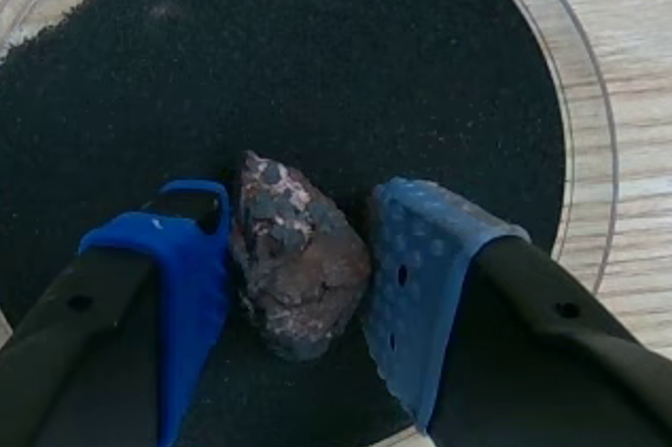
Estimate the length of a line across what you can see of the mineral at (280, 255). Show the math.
True size ~ 2.3 cm
Edges: (232, 255), (369, 255)
Size in the image = 369 - 232 = 137 px
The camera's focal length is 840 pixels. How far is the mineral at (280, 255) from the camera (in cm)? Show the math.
Distance from the camera = focal length * true size / size in the image = 840 * 2.3 / 137 = 14.1 cm
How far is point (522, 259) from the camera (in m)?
0.11
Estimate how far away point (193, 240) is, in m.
0.12
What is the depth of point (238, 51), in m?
0.12
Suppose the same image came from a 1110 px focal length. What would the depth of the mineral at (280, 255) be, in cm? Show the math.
Distance from the camera = focal length * true size / size in the image = 1110 * 2.3 / 137 = 18.6 cm
